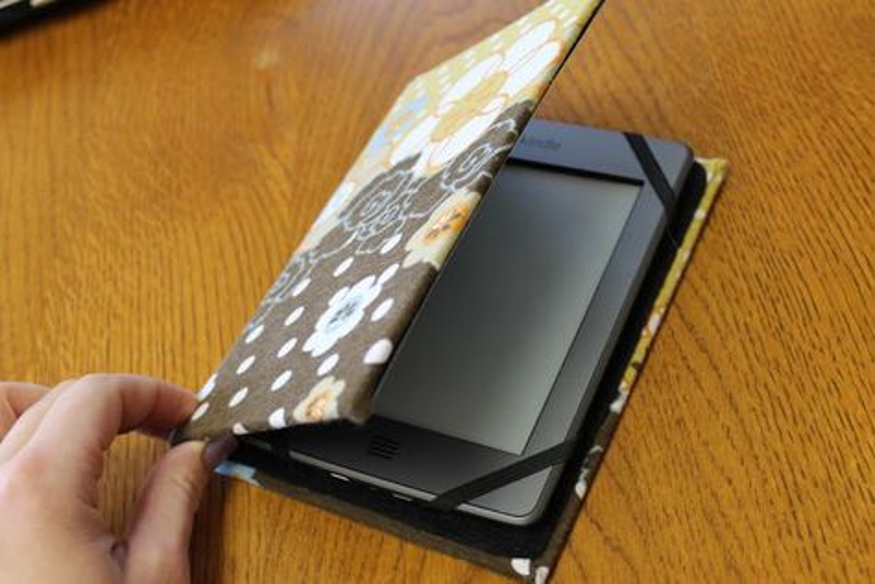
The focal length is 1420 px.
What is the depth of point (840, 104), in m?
0.532
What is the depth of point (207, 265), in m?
0.589
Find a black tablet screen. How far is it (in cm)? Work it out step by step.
Pixel: (508, 307)
Endpoints: (431, 429), (586, 178)
Size in the image = √((586 - 431)² + (429 - 178)²) = 295 px
Physical size ≈ 10.3 cm
Distance from the camera = focal length · physical size / size in the image = 1420 · 10.3 / 295 = 49.6 cm
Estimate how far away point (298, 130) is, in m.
0.636
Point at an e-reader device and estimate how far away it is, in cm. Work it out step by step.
Pixel: (510, 328)
Endpoints: (399, 494), (643, 139)
Size in the image = √((643 - 399)² + (494 - 139)²) = 431 px
Physical size ≈ 14.8 cm
Distance from the camera = focal length · physical size / size in the image = 1420 · 14.8 / 431 = 48.8 cm
